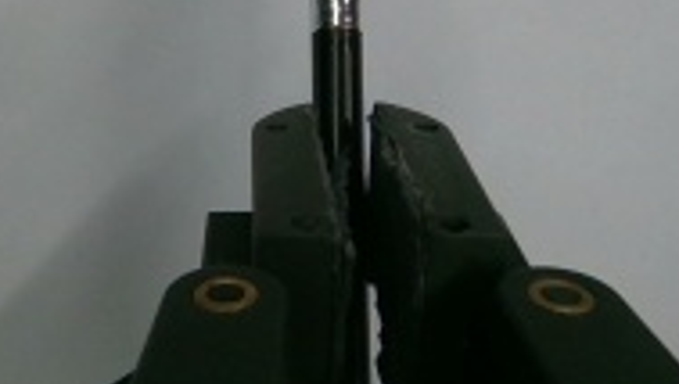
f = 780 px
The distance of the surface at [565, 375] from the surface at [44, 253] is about 11.0 centimeters.
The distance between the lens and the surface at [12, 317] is 14.2 centimeters.
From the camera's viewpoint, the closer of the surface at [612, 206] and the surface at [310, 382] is the surface at [310, 382].
